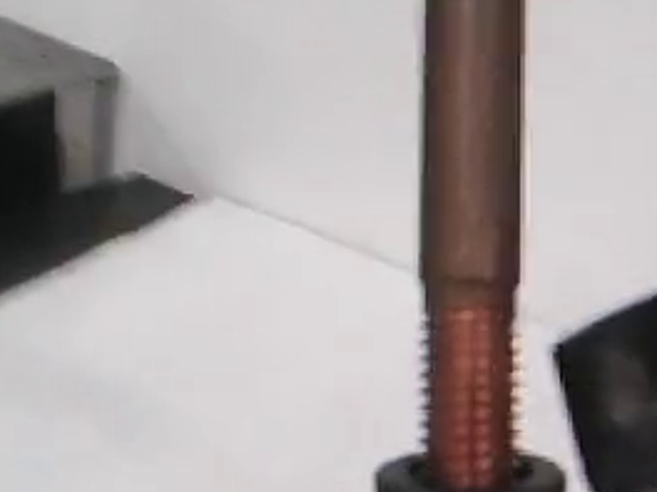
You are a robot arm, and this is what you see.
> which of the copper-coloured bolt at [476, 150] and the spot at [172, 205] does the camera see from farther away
The spot at [172, 205].
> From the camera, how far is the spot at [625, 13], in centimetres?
63.3 cm.
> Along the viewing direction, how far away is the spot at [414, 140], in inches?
28.6 in.
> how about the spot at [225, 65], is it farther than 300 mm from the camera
Yep.
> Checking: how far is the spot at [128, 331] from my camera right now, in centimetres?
65.0 cm.
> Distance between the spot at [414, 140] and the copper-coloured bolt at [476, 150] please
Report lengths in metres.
0.624 m.
